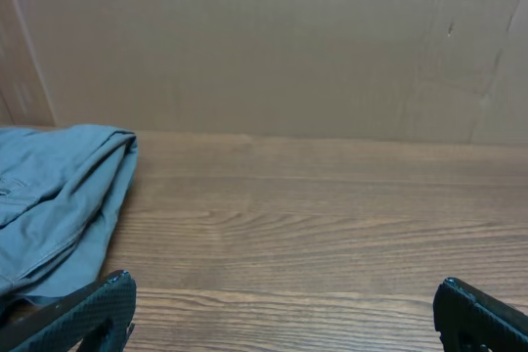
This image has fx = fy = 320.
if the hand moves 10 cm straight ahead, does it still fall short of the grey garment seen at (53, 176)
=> Yes.
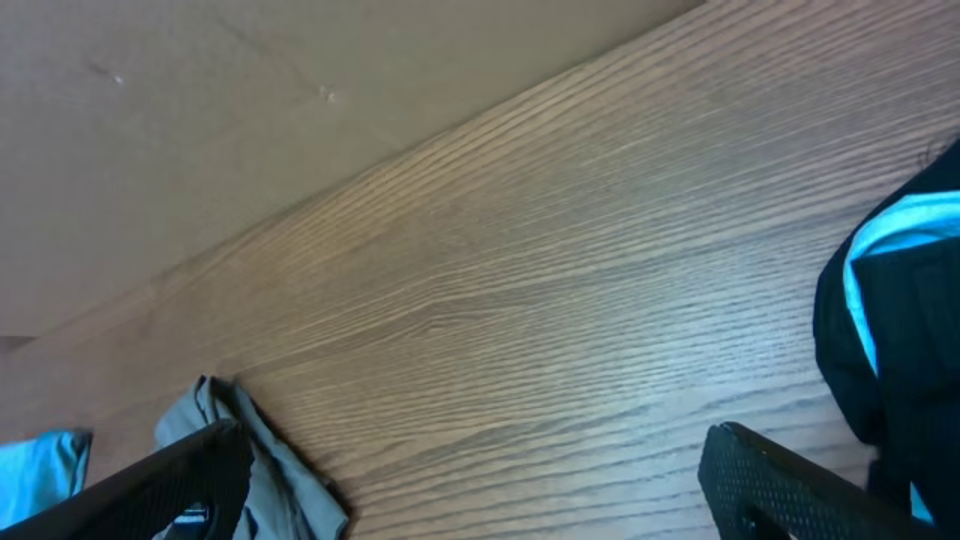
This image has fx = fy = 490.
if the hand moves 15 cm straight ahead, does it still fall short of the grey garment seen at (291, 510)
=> Yes.
